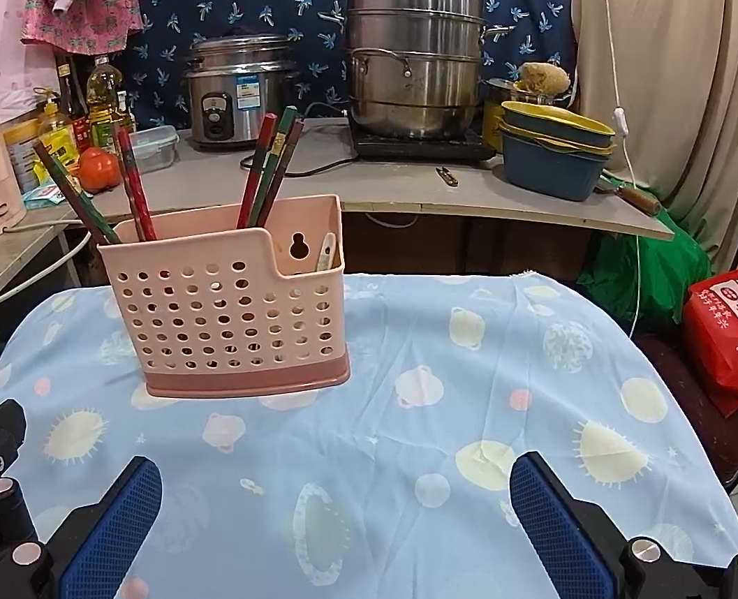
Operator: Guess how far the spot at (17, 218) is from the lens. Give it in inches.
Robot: 21.9
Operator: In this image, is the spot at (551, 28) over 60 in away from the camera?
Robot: No.
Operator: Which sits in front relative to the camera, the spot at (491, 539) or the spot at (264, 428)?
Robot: spot at (491, 539)
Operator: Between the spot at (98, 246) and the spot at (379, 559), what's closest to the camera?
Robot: spot at (379, 559)
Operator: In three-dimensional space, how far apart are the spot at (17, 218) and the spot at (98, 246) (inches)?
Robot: 19.8
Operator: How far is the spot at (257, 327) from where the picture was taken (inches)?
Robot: 12.7
